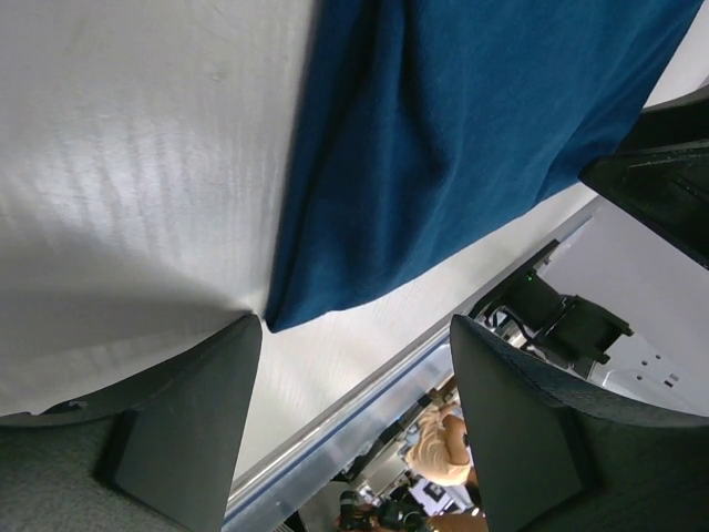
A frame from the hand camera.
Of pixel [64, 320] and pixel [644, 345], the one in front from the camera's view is pixel [64, 320].
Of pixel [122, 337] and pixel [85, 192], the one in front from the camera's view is pixel [85, 192].
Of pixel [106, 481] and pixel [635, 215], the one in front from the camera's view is pixel [106, 481].
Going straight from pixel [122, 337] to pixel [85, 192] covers 5 centimetres.
